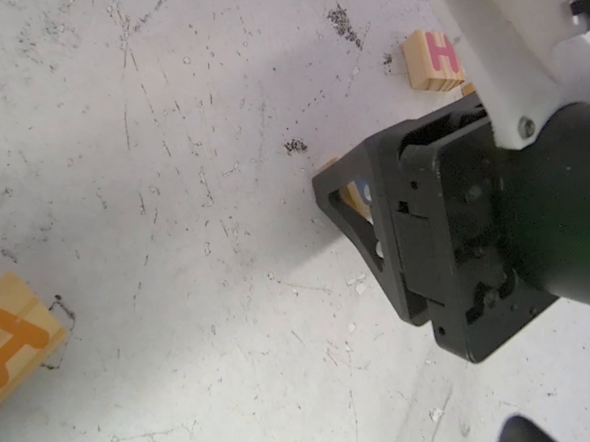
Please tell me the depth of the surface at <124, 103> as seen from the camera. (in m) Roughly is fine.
0.21 metres
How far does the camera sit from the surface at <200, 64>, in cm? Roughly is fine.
23 centimetres
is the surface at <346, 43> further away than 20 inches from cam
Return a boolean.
false
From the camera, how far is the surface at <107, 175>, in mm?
203 millimetres
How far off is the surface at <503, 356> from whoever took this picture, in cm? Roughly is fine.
28 centimetres
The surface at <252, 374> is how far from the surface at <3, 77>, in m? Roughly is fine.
0.15 metres
